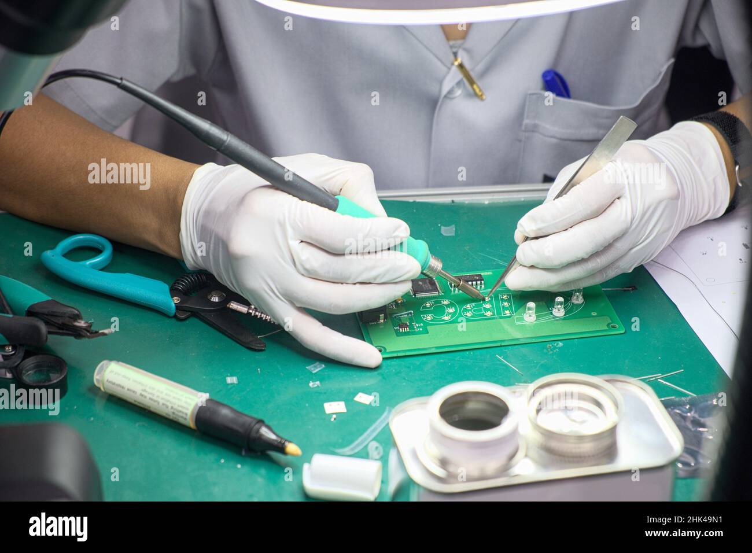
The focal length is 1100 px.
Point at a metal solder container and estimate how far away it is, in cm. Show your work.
Location: (535, 442)
Edge pixels: (393, 447), (679, 438)
Apparent size = √((679 - 393)² + (447 - 438)²) = 286 px
Real size ≈ 14.7 cm
Depth = focal length · real size / apparent size = 1100 · 14.7 / 286 = 56.5 cm
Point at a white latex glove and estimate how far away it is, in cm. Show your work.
Location: (298, 248)
Edge pixels: (187, 194), (397, 295)
Apparent size = √((397 - 187)² + (295 - 194)²) = 233 px
Real size ≈ 14.4 cm
Depth = focal length · real size / apparent size = 1100 · 14.4 / 233 = 68.0 cm
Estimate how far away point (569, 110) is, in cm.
88.4
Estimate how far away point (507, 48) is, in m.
0.872
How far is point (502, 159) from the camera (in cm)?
91.9
